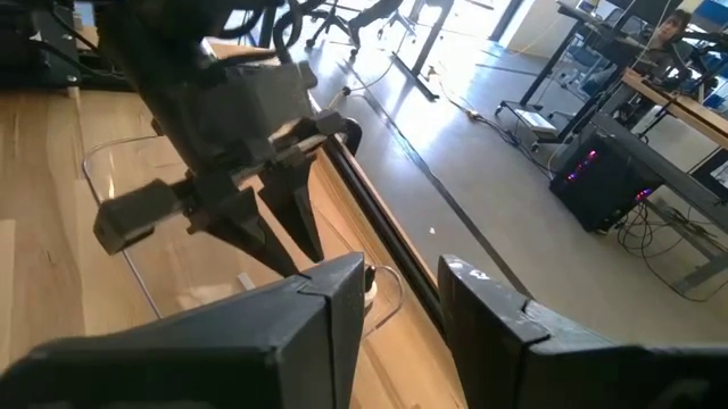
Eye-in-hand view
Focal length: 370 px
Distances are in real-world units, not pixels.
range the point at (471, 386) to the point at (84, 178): 0.46 m
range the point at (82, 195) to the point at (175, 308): 0.17 m
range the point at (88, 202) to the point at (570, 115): 3.84 m
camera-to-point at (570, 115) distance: 3.43 m
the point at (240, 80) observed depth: 0.21 m
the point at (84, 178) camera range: 0.39 m
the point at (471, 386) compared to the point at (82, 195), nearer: the point at (471, 386)
